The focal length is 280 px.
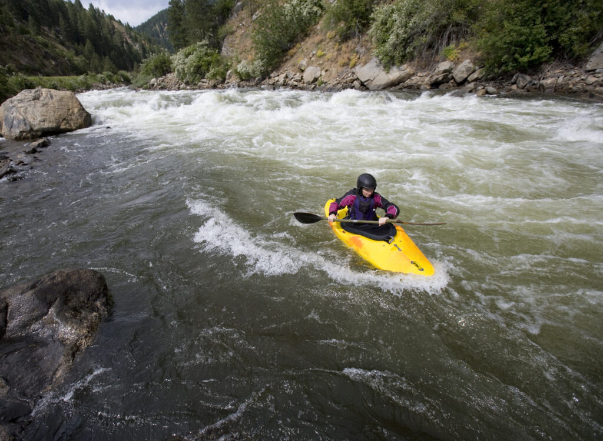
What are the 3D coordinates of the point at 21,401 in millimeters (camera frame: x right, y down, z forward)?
(-2065, 1335, 2086)

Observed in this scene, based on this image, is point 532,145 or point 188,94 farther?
point 188,94

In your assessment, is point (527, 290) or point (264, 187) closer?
point (527, 290)

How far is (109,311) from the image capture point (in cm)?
295

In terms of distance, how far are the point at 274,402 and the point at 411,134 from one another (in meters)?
7.64

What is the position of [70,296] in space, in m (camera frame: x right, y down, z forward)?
(-2.24, 0.74, 2.75)

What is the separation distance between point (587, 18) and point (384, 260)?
506 inches

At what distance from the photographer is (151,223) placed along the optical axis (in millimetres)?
4582

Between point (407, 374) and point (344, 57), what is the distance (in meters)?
18.8

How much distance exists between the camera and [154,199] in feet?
17.5

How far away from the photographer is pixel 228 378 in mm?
2320

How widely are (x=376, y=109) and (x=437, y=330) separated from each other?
991cm

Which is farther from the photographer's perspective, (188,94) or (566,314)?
(188,94)

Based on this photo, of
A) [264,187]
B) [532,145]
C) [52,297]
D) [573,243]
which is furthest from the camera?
[532,145]

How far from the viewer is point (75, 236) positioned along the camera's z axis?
14.1 feet

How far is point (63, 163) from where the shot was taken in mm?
7484

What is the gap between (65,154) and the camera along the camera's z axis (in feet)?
26.9

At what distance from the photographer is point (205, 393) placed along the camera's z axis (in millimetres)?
2213

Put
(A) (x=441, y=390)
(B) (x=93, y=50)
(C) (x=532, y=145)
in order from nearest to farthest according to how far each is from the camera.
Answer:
(A) (x=441, y=390) → (C) (x=532, y=145) → (B) (x=93, y=50)

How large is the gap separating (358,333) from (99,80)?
4764 centimetres

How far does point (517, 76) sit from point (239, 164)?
1156cm

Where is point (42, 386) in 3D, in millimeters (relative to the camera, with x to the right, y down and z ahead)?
(-2011, 1290, 2193)

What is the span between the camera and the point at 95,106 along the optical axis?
46.7 ft
